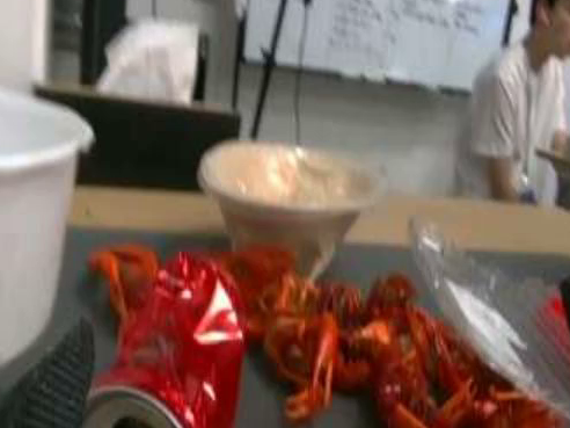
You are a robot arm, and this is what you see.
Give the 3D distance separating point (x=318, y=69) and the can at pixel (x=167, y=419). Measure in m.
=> 2.575
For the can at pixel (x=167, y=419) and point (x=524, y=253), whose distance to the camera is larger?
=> point (x=524, y=253)
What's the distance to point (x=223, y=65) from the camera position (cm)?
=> 267.1
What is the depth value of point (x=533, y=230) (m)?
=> 0.811
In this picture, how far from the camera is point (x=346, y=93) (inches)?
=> 116.3
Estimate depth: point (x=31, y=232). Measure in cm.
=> 28.1
